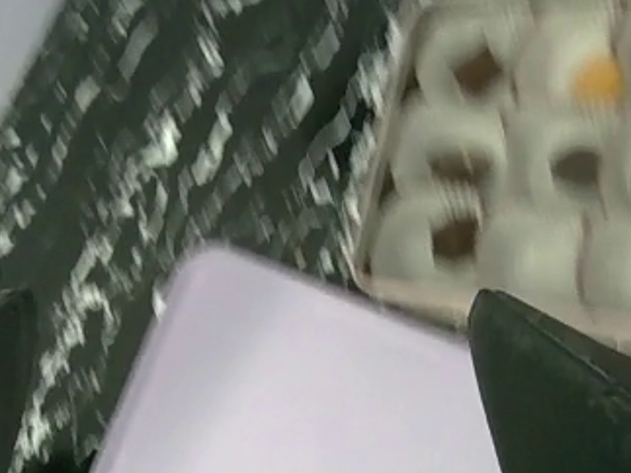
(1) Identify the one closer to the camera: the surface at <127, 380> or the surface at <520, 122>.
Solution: The surface at <520, 122> is in front.
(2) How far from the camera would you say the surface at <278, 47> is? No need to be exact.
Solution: 59 cm, roughly.
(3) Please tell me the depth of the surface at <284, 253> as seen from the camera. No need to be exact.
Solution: 53 cm.
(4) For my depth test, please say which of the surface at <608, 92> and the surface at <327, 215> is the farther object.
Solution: I'd go with the surface at <327, 215>.
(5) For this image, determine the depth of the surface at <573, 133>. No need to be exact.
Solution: 43 cm.
